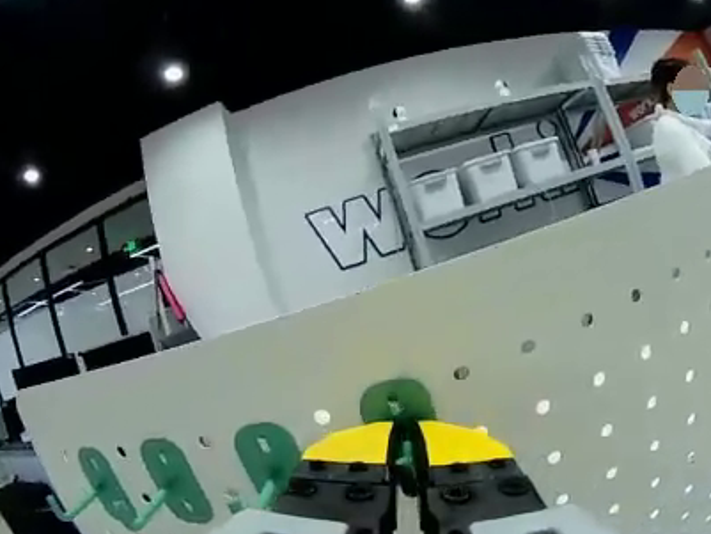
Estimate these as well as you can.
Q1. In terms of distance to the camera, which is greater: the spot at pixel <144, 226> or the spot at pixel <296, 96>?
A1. The spot at pixel <144, 226>.

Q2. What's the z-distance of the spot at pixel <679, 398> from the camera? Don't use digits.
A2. Twelve centimetres.

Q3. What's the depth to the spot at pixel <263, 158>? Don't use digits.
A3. Two hundred fifty-nine centimetres.

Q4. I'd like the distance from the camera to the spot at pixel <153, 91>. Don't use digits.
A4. Two hundred thirty-nine centimetres.

